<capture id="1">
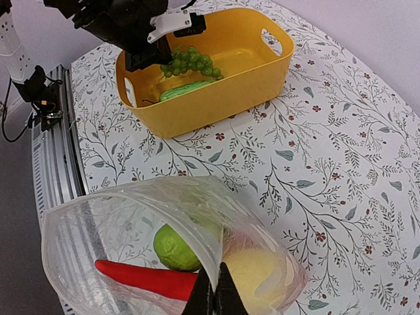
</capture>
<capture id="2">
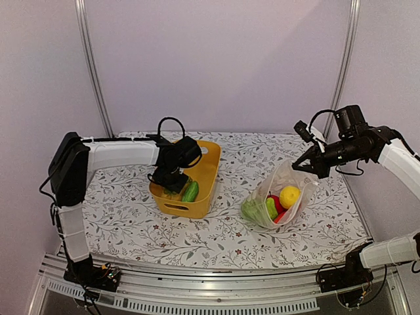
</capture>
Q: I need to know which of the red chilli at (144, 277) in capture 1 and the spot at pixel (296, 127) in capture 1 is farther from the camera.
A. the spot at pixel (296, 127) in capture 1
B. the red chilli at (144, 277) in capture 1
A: A
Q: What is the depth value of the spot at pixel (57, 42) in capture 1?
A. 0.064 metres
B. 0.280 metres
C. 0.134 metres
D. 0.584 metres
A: D
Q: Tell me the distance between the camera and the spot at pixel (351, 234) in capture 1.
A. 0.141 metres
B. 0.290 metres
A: B
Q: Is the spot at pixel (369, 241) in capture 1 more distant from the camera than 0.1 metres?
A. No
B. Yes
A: B
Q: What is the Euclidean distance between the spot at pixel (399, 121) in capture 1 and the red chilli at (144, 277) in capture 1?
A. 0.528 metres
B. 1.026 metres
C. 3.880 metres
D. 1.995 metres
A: A
